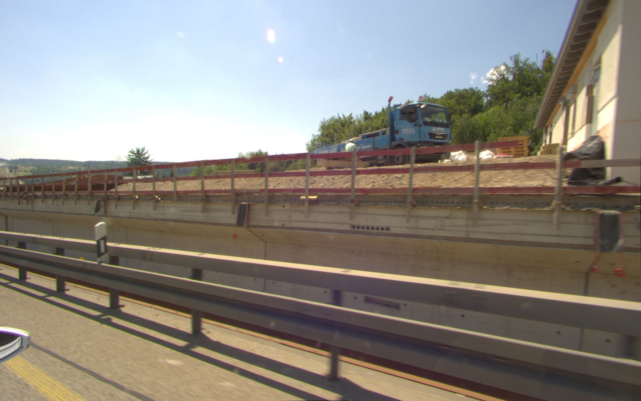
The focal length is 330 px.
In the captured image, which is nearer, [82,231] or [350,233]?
[350,233]

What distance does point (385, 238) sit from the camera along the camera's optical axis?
365 inches

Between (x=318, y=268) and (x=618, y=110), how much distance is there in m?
8.93

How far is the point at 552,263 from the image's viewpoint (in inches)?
308

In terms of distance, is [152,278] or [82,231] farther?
[82,231]

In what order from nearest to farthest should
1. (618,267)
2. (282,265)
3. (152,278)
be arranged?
(618,267) < (282,265) < (152,278)

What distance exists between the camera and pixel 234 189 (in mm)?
11978

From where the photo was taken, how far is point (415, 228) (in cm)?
878

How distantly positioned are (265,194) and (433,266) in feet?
19.1

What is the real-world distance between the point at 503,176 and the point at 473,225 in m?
1.69

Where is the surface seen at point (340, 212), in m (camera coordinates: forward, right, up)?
(9.93, 0.60, -0.16)

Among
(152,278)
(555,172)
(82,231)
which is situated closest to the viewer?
(555,172)

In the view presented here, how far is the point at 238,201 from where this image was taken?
39.6ft

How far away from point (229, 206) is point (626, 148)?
11.4m

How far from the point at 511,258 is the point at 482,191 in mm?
1810

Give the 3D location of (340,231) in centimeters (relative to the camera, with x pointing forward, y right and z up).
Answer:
(998, 60, -73)

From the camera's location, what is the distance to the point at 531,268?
8388mm

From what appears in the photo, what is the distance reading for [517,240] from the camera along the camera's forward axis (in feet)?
25.0

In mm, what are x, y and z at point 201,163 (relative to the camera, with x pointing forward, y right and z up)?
(13000, -4742, 1644)

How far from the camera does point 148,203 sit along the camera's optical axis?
15.1m

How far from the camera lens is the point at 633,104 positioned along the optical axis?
6.93 meters

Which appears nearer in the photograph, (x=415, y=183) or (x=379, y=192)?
(x=379, y=192)

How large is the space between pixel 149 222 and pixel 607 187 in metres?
16.7
